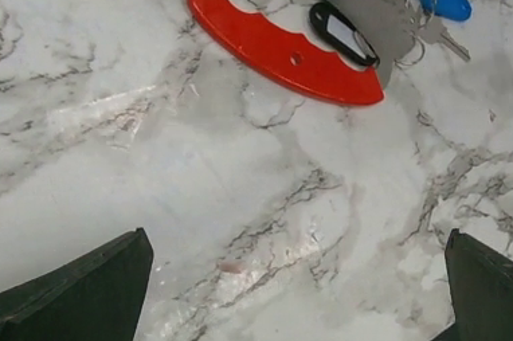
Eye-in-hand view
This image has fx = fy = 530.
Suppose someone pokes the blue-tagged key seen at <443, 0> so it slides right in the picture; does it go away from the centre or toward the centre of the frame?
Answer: away from the centre
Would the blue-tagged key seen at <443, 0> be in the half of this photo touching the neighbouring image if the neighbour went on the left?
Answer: no
